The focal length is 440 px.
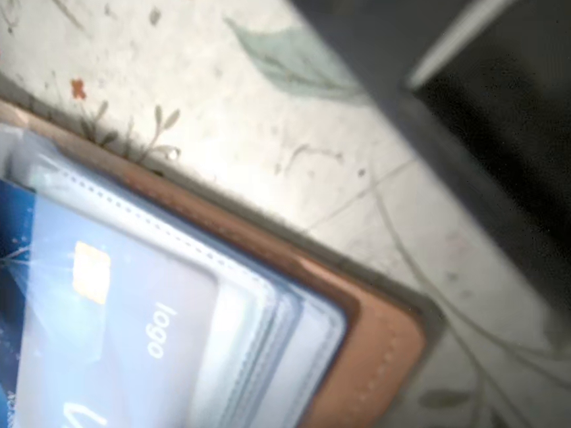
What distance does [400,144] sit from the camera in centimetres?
7.1

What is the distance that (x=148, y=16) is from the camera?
7.7cm

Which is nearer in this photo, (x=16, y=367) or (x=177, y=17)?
(x=177, y=17)

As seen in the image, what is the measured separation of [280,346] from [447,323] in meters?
0.026

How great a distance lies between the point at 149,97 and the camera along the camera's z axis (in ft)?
0.263

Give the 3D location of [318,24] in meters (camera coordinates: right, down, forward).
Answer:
(0.004, -0.025, 0.070)

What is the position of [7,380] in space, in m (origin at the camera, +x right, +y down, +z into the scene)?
(-0.073, 0.041, 0.101)

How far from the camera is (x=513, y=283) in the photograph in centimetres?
7.1

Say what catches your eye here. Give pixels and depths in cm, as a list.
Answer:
- thin blue plastic VIP card [68, 346]: 9.1 cm
- flat tan card holder [375, 361]: 7.7 cm

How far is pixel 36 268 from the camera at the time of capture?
89 millimetres

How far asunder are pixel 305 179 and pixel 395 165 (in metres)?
0.013

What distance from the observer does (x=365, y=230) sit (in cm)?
7.5

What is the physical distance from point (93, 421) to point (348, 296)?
6.6 cm

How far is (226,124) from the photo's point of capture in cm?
7.7

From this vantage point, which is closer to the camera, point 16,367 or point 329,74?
point 329,74

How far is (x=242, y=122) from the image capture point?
0.250 ft
